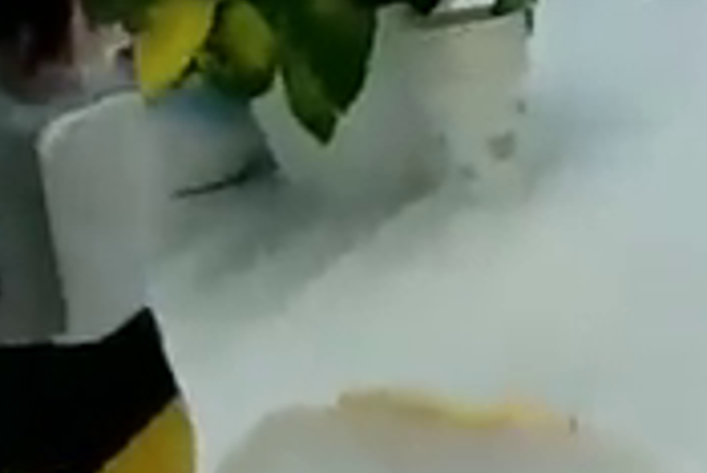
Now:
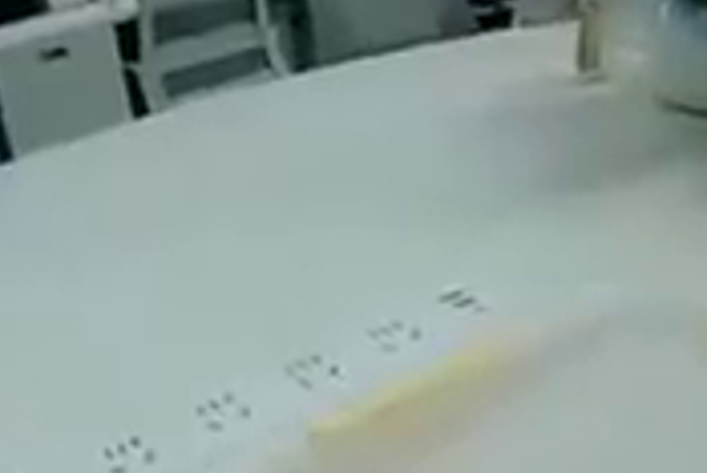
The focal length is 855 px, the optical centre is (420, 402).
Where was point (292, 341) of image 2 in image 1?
out of view
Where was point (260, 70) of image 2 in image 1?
out of view
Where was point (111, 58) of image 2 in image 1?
out of view
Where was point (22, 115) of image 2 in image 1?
out of view
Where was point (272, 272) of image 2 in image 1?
out of view
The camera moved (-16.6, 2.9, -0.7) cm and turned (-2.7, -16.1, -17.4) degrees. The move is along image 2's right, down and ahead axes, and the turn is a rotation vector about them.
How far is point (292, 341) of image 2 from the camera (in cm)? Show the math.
Match in image 1: out of view, so can't triangulate
Depth ≈ 38.2 cm
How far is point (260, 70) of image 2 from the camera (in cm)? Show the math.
Match in image 1: out of view, so can't triangulate
Depth ≈ 270.3 cm
